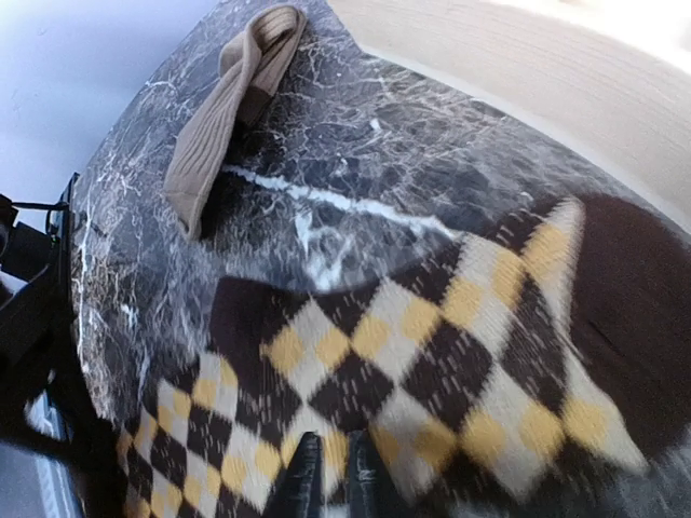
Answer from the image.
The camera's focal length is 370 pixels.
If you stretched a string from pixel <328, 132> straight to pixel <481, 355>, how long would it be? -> 0.13m
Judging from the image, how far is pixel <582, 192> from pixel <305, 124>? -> 0.14m
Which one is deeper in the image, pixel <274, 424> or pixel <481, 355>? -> pixel <274, 424>
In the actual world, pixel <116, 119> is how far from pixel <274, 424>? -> 0.58m
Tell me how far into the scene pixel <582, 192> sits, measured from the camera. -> 0.10m
